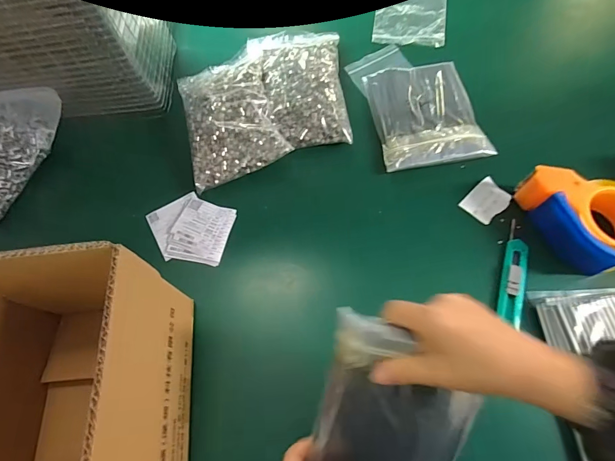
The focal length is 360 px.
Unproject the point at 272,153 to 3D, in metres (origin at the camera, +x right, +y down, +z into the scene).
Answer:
(-0.051, -0.110, 0.509)

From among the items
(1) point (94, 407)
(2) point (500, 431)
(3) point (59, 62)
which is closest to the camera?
(1) point (94, 407)

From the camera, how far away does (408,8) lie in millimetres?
663

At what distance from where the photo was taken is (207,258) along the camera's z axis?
0.48 meters

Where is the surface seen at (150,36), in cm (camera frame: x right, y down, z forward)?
(-24.6, -30.4, 55.1)

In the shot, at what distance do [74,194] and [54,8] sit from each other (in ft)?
0.87

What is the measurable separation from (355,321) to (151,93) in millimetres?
475

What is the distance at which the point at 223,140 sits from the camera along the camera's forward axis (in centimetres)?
51.2

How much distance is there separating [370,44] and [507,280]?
44.9cm

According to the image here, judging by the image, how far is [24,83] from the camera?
0.51 m

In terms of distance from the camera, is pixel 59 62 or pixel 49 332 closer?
pixel 49 332

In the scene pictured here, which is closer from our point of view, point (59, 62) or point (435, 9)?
point (59, 62)

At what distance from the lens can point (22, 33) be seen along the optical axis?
44.0cm

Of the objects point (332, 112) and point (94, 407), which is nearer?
point (94, 407)

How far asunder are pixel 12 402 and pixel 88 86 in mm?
429

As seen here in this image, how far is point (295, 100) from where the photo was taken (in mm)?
533

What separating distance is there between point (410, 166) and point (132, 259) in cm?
37.9

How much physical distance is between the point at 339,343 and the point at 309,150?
0.33 meters

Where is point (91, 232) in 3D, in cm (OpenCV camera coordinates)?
(-35.6, 0.3, 57.7)

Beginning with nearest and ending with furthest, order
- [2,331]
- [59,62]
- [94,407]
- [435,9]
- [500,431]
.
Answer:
[94,407] → [2,331] → [500,431] → [59,62] → [435,9]

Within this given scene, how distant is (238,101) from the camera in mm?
528

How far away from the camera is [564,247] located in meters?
0.45

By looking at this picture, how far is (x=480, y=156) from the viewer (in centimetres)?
52.0
